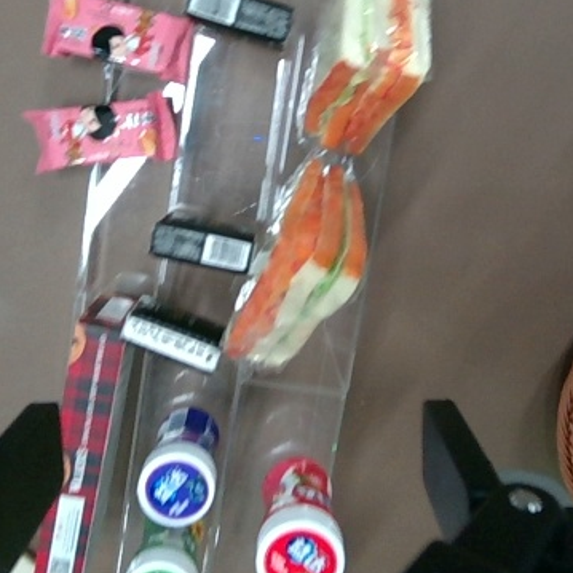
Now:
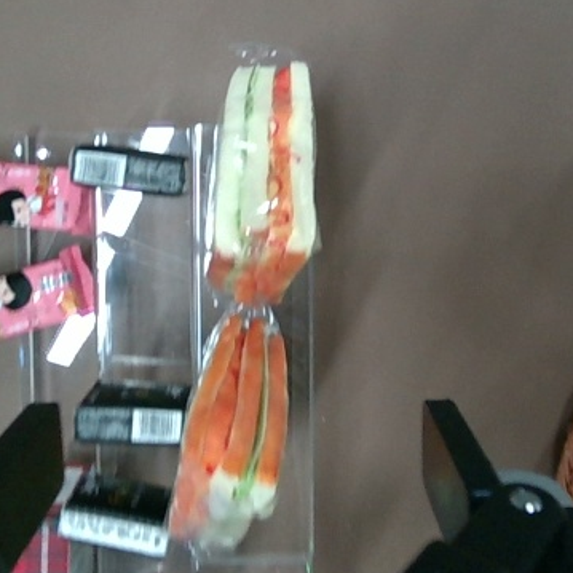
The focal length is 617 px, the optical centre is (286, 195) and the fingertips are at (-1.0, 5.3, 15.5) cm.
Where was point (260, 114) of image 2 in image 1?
out of view
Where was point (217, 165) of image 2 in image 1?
[338, 3]
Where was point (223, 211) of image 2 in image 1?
[350, 32]
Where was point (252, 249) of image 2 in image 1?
[374, 65]
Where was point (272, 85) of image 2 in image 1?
out of view
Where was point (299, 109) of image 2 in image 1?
out of view
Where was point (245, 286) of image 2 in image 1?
[336, 126]
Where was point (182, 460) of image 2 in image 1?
[258, 270]
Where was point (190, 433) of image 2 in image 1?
[278, 238]
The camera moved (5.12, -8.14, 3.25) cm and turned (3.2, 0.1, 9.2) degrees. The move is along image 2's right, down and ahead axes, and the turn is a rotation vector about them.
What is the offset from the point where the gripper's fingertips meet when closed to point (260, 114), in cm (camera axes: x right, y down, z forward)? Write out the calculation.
Match in image 1: out of view, so can't triangulate
Depth ≈ 35.2 cm
Right of the camera = (x - centre x) · depth / focal length = (260 - 286) · 35.2 / 617 = -1.5 cm
Down from the camera = (y - centre y) · depth / focal length = (114 - 195) · 35.2 / 617 = -4.6 cm
Offset = (right, down, depth) - fingertips = (-1.5, -4.6, 35.2) - (-1.0, 5.3, 15.5) = (-0.5, -9.9, 19.7) cm
Between the fingers? no
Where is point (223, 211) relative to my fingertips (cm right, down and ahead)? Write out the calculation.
Match in image 1: (350, 32)
Lens distortion: small
With the camera's turn undone = (350, 32) rotated by (-3.2, -0.1, -9.2) degrees = (324, 60)
Parallax in y = 60 - 211 = -151 px
Pixels from centre = 60 - 195 = -135 px
Depth = (focal length · move down - pixels from centre · move ahead) / parallax = (617 · (-8.14) - (-135) · 3.25) / (-151) = (-5022.38 - (-438.75)) / (-151) = -4583.63 / (-151) = 30.4 cm
Right of the camera = (x - centre x) · depth / focal length = (223 - 286) · 30.4 / 617 = -3.1 cm
Down from the camera = (y - centre y) · depth / focal length = (211 - 195) · 30.4 / 617 = 0.8 cm
Offset = (right, down, depth) - fingertips = (-3.1, 0.8, 30.4) - (-1.0, 5.3, 15.5) = (-2.1, -4.5, 14.9) cm
Between the fingers? no
